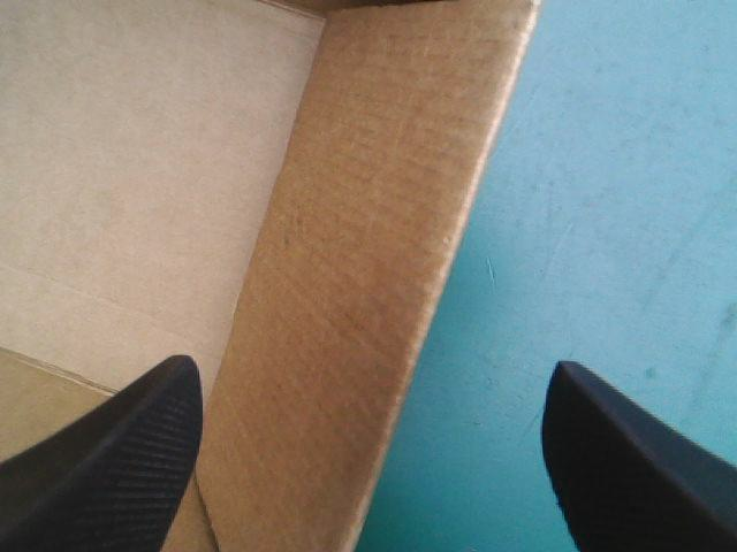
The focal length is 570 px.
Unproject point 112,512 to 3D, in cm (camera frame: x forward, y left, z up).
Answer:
(8.4, 3.7, -3.8)

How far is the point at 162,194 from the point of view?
0.243 m

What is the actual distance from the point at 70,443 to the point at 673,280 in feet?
0.717

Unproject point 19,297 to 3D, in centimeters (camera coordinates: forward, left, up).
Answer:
(25.2, 15.3, -2.1)

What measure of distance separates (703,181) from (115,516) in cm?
22.7

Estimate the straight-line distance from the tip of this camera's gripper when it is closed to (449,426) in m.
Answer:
0.130

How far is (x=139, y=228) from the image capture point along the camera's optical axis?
9.64 inches

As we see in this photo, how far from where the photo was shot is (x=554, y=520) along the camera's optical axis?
0.787 ft

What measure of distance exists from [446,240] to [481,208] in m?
0.120

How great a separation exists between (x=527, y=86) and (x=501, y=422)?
137 millimetres

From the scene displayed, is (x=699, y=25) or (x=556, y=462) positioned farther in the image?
(x=699, y=25)

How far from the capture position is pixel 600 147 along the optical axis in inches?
8.88

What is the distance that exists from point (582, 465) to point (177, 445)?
7.5 cm

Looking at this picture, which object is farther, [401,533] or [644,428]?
[401,533]

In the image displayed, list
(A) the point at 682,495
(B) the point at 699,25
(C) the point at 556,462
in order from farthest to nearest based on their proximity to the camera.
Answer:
(B) the point at 699,25 → (C) the point at 556,462 → (A) the point at 682,495

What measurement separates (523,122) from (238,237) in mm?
126

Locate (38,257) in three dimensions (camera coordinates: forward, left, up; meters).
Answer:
(0.250, 0.143, -0.003)

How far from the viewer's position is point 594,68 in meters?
0.224

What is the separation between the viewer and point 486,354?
23.6 centimetres

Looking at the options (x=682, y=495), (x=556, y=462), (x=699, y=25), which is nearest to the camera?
(x=682, y=495)

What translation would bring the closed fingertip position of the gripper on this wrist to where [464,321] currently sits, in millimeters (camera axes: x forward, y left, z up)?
(114, -39, 2)

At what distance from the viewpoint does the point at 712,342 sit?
0.227 m

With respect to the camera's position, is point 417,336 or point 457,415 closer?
point 417,336

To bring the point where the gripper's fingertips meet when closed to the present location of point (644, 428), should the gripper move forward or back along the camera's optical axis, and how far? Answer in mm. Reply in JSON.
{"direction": "back", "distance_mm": 31}

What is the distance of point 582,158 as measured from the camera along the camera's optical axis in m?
0.226

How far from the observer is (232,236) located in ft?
0.792

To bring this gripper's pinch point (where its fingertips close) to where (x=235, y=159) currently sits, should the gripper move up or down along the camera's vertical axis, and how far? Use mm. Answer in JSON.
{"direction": "up", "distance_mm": 70}
